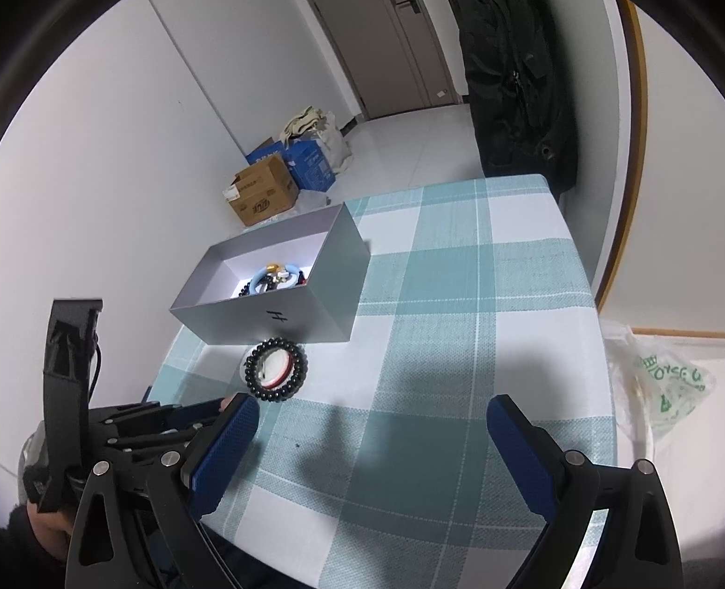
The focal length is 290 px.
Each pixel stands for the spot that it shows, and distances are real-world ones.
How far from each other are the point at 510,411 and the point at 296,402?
0.498 feet

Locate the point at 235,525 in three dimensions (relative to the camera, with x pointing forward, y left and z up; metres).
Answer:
(0.137, 0.092, -0.158)

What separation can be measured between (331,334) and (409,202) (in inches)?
7.23

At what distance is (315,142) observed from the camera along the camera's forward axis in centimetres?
132.4

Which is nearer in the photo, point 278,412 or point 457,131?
point 278,412

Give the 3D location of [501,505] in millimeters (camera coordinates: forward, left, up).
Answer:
(101, -69, -104)

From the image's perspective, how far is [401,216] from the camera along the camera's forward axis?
0.30 metres

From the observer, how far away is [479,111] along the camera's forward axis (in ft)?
1.16

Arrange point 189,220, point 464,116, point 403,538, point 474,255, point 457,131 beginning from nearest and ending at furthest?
1. point 403,538
2. point 474,255
3. point 189,220
4. point 457,131
5. point 464,116

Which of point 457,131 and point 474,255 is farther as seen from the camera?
point 457,131

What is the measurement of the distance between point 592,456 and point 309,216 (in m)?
0.27

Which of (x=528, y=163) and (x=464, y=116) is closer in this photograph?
(x=528, y=163)

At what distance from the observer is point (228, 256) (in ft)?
1.02

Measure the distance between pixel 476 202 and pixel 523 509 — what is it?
0.873 ft

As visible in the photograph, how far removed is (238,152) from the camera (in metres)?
1.22

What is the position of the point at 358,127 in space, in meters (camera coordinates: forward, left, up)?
(2.195, 0.049, 1.454)

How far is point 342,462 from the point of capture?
15.1 centimetres

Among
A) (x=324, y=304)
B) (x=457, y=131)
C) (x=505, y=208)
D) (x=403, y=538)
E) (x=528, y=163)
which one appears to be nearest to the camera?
(x=403, y=538)

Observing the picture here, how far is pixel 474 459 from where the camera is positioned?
12.4 centimetres

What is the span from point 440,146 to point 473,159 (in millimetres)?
289

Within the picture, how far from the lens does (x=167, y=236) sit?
3.100 ft

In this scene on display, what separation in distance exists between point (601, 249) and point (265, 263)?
42.0 centimetres

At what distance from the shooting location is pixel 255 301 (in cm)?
19.4
